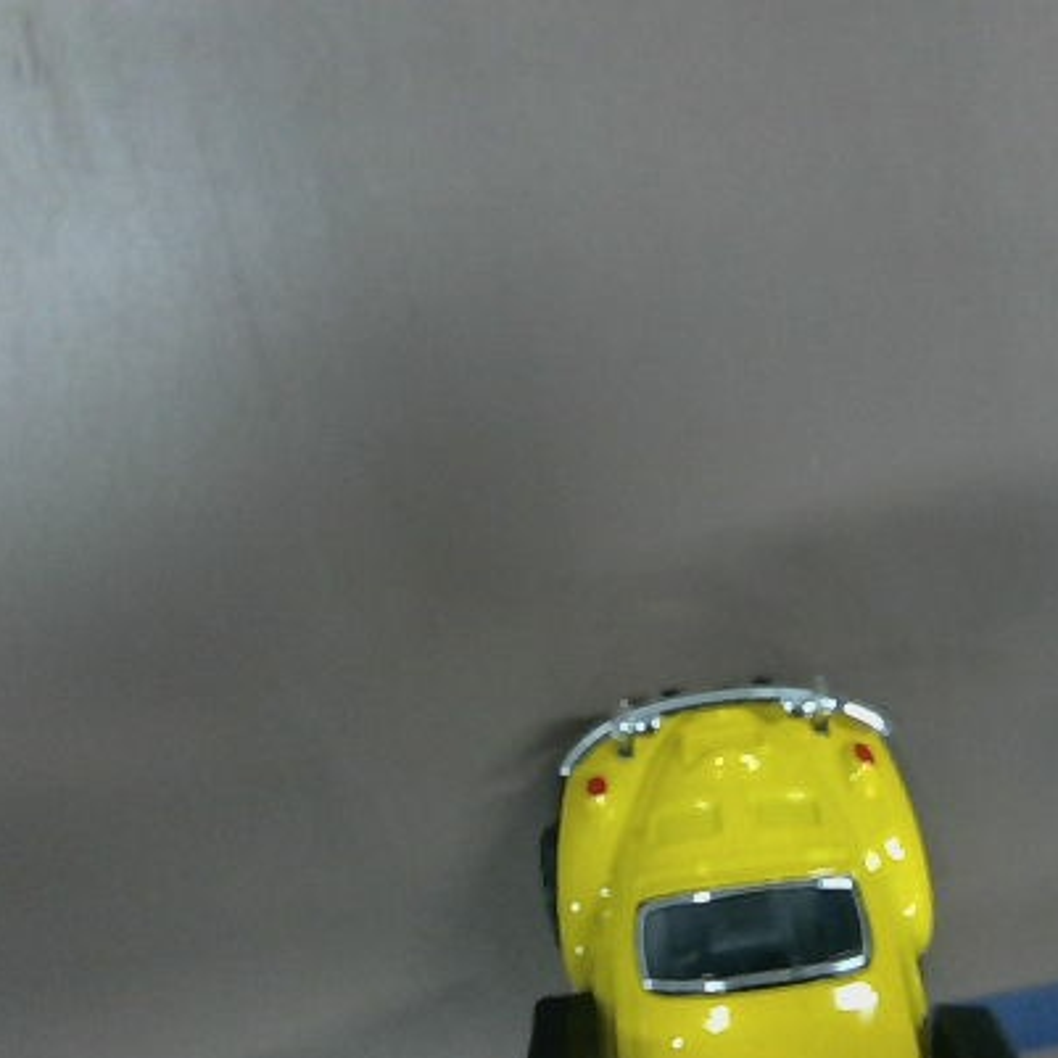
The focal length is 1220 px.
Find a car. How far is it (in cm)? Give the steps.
Position in the image: (732, 864)
Edge pixels: (585, 994), (919, 970)
Span in the image = sqrt((919 - 585)**2 + (994 - 970)**2) = 335 px
Physical span ~ 3.8 cm
Distance from the camera = focal length * physical span / span in the image = 1220 * 3.8 / 335 = 13.8 cm
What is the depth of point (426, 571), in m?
0.16
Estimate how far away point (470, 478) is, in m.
0.16
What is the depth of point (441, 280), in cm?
15.2
